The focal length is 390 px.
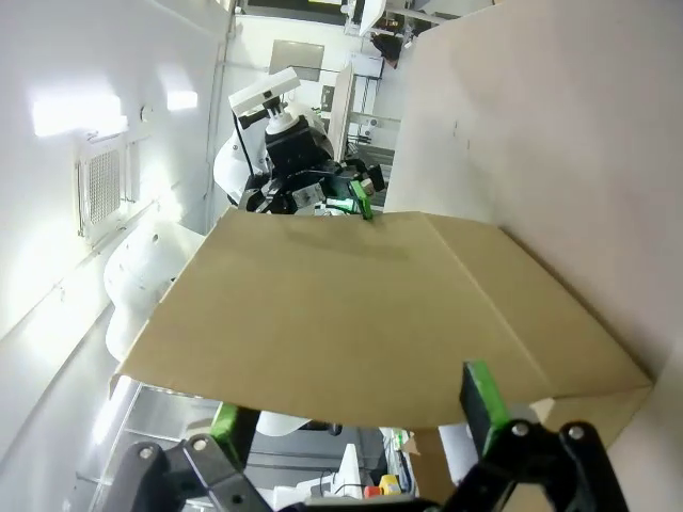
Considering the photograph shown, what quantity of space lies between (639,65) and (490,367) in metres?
0.222

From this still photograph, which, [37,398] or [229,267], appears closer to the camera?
[229,267]

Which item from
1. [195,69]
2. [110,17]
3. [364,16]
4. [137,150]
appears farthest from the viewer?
[195,69]

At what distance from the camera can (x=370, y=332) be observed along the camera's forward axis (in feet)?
0.597

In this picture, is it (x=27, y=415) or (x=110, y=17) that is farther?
(x=110, y=17)

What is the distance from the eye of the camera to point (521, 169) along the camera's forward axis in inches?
13.15

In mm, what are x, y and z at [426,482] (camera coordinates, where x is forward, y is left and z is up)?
(285, -72, -186)

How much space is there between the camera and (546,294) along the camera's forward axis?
23.7cm

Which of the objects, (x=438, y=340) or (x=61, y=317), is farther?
(x=61, y=317)

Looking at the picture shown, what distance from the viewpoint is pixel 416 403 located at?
13.5cm

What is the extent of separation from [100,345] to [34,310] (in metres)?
0.995

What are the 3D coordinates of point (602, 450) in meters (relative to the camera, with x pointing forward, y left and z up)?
(0.080, -0.073, -0.052)

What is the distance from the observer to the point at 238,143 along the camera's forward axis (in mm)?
453

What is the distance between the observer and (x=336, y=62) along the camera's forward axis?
16.629 feet

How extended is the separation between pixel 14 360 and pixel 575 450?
2.497 meters

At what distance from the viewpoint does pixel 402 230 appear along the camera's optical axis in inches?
12.47

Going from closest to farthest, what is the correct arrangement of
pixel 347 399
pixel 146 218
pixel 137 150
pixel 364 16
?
pixel 347 399 → pixel 364 16 → pixel 137 150 → pixel 146 218

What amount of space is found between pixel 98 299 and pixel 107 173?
987 mm

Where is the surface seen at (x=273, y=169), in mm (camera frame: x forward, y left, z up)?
(410, 74, 104)

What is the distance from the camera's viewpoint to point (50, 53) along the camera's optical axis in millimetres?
1504

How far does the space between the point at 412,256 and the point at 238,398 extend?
18.0 centimetres

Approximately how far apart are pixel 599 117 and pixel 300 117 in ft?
1.008

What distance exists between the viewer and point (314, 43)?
4957mm
